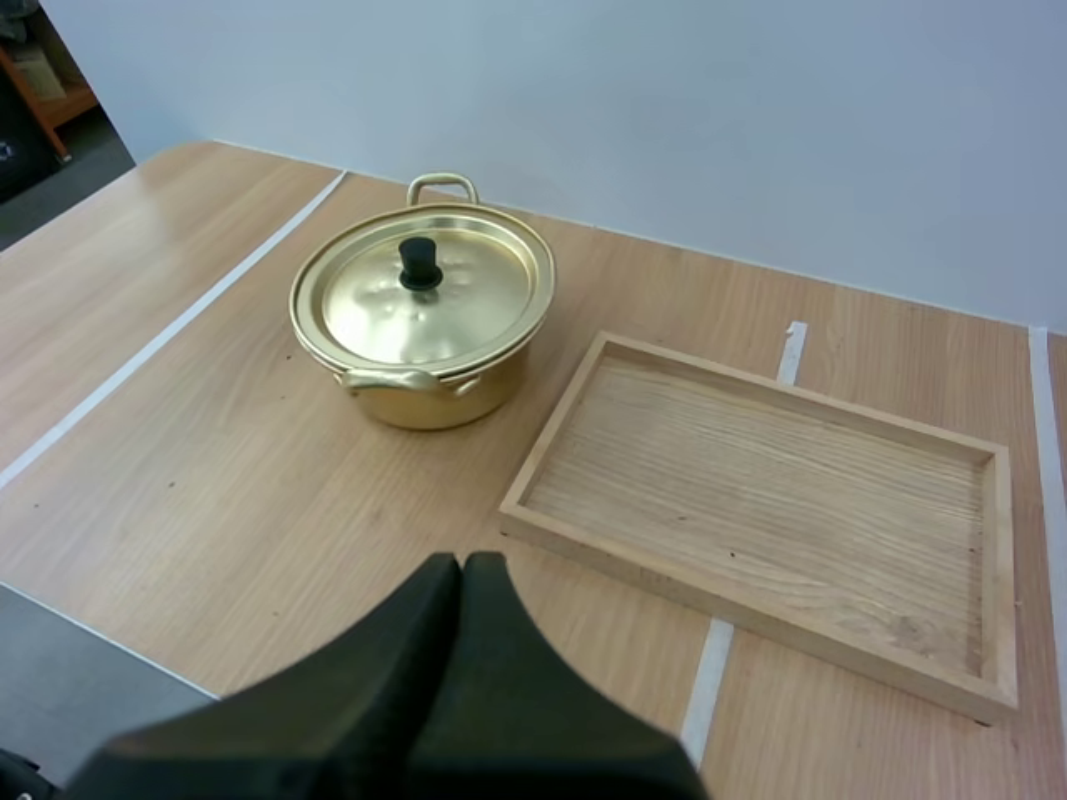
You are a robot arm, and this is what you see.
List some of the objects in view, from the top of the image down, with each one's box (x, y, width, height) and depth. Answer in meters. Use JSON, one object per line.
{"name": "gold pot", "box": [290, 173, 265, 257], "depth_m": 0.392}
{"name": "wooden tray", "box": [500, 333, 517, 390], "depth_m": 0.358}

